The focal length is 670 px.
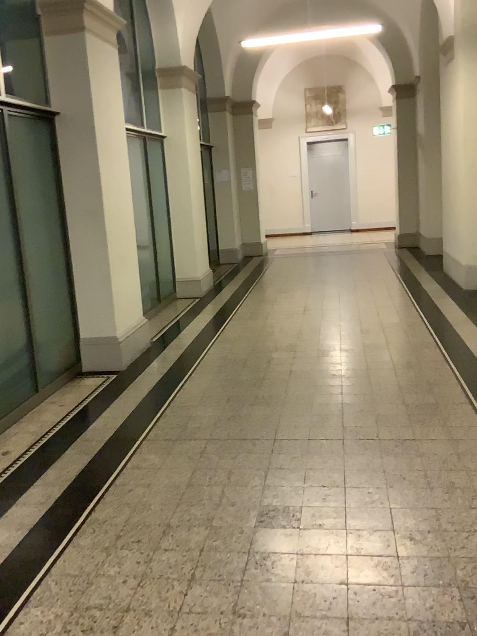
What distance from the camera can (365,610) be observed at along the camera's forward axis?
7.96 ft

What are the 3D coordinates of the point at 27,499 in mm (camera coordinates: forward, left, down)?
(3443, 1073, 922)

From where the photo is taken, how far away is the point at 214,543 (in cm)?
291

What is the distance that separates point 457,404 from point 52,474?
8.19ft

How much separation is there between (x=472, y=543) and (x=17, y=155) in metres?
3.80

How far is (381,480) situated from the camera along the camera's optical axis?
3.37 m

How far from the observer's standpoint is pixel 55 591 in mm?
2643

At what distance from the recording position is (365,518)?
302 centimetres

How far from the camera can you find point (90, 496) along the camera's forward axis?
11.2 feet

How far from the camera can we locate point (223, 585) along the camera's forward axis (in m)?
2.63

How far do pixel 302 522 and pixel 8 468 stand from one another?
1.77 metres

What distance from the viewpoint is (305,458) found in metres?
3.71

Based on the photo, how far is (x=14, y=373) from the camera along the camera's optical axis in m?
4.70

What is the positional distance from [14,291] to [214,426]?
1720 mm

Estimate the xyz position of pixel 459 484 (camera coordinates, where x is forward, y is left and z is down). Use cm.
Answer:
(327, -105, 79)

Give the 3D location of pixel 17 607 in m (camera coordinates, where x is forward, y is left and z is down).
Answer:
(2.56, 0.83, 1.08)

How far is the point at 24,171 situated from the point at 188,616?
348cm
